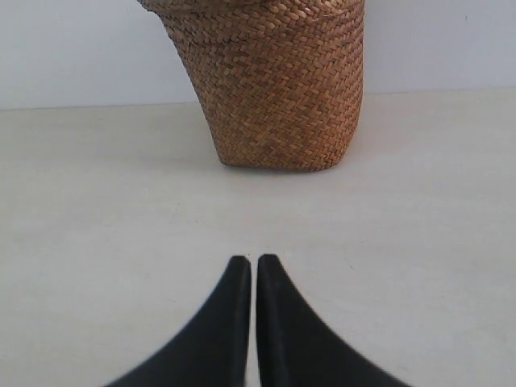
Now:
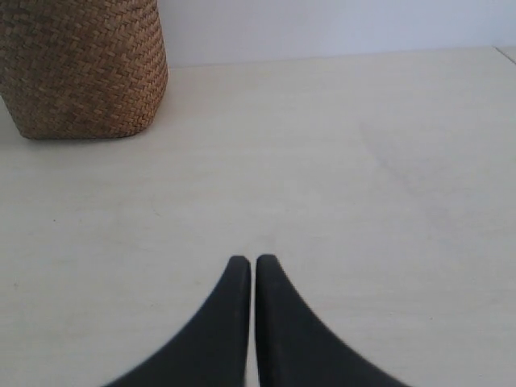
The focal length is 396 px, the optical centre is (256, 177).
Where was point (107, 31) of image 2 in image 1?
[315, 70]
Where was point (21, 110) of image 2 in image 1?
[225, 140]
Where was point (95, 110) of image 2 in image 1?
[291, 144]
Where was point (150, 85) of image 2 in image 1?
[347, 120]
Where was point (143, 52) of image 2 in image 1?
[345, 88]
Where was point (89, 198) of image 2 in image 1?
[280, 236]
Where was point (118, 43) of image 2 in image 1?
[323, 80]
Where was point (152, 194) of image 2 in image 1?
[345, 242]
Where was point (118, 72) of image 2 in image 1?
[318, 109]
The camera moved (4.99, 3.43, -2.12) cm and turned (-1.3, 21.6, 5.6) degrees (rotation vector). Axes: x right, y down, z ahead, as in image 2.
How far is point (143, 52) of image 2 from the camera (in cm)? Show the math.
In image 1: (345, 88)
Lens distortion: small
Corrected for the turn = (345, 88) rotated by (1.3, -21.6, -5.6) degrees = (184, 78)
Parallax in x = 184 - 143 = 41 px
Pixels from centre = 184 - 256 = -72 px
Depth = (focal length * move right - pixels from centre * move ahead) / parallax = (396 * 4.99 - (-72) * (-2.12)) / 41 = (1976.04 - 152.64) / 41 = 1823.4 / 41 = 44.5 cm
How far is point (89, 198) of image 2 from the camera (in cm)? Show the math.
In image 1: (280, 236)
Lens distortion: small
Corrected for the turn = (280, 236) rotated by (1.3, -21.6, -5.6) degrees = (132, 234)
Parallax in x = 132 - 89 = 43 px
Pixels from centre = 132 - 256 = -124 px
Depth = (focal length * move right - pixels from centre * move ahead) / parallax = (396 * 4.99 - (-124) * (-2.12)) / 43 = (1976.04 - 262.88) / 43 = 1713.16 / 43 = 39.8 cm
